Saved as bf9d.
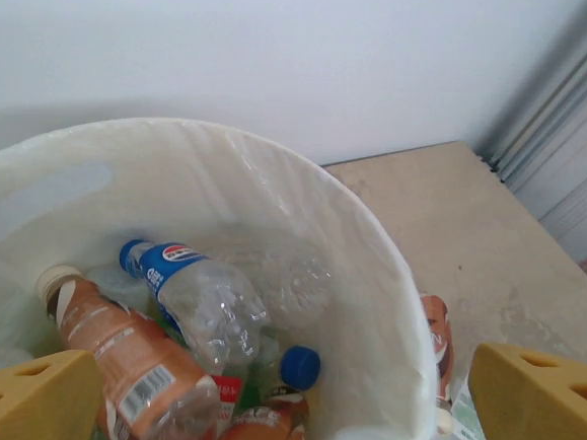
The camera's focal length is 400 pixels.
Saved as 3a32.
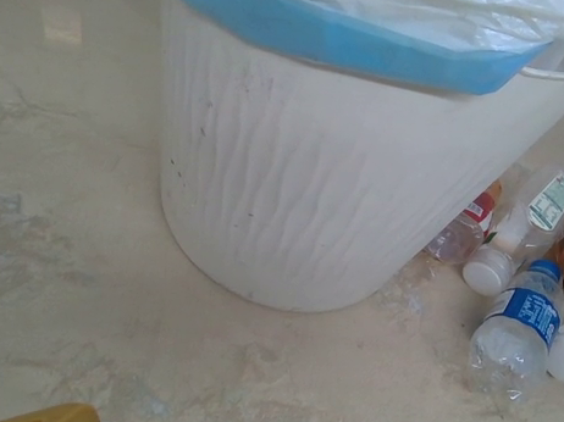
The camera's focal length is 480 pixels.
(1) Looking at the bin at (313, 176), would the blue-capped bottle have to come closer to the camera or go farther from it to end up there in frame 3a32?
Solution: Closer.
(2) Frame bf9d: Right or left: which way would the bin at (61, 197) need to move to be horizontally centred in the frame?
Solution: Right.
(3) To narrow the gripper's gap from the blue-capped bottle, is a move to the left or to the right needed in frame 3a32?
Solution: Right.
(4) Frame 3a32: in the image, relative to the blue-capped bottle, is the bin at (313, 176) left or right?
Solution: Left.
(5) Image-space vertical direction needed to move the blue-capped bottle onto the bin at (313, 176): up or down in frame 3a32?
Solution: Up.
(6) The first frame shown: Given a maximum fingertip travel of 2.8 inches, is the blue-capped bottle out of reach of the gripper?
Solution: Yep.
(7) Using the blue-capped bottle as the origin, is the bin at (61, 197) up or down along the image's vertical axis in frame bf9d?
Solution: Up.
